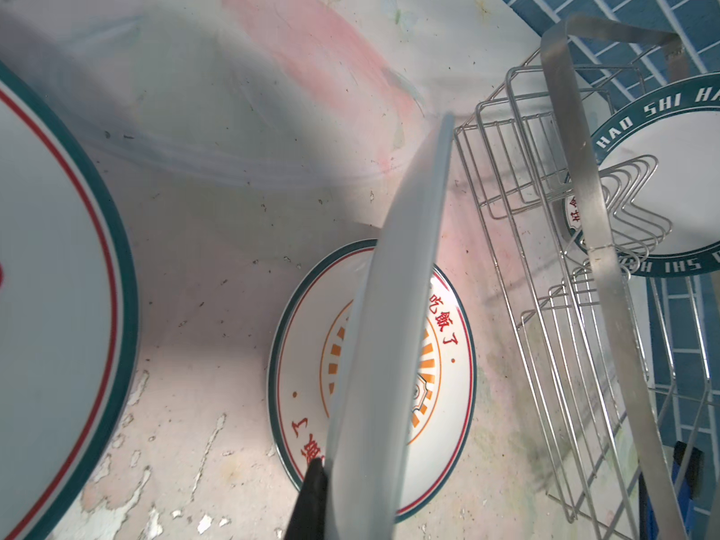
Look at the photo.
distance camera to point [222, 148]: 18.3 cm
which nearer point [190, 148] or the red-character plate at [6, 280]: The red-character plate at [6, 280]
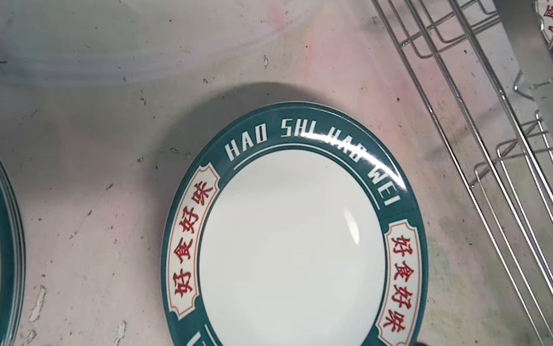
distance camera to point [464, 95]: 33.2 cm
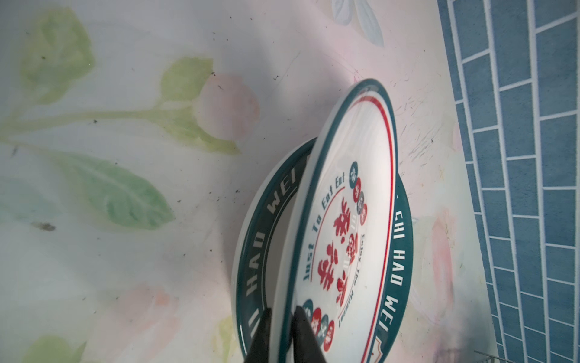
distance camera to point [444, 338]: 35.9 cm
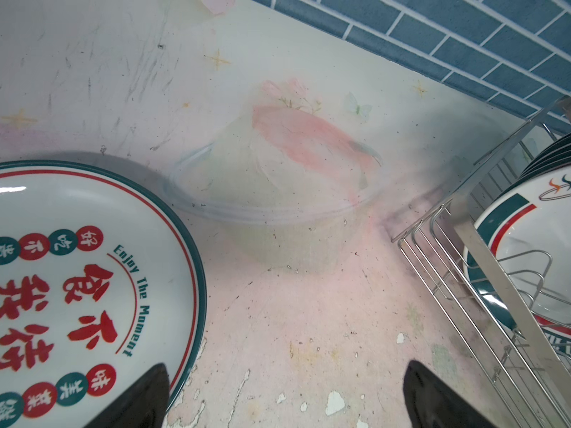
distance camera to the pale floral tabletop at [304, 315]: 23.4 cm
